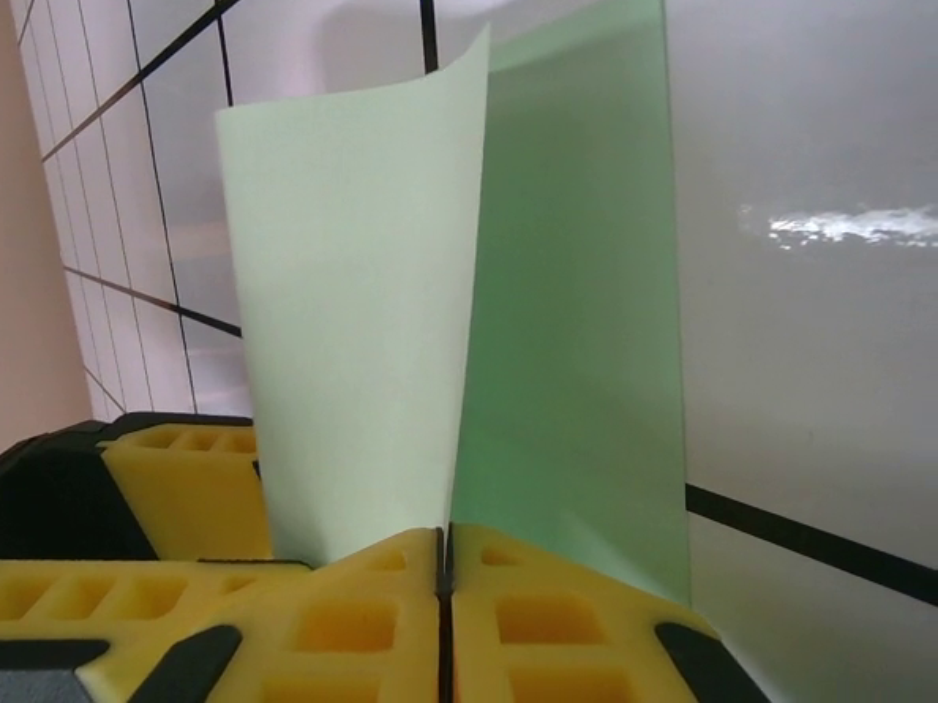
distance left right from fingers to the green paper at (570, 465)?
Roughly 20 millimetres to the right.
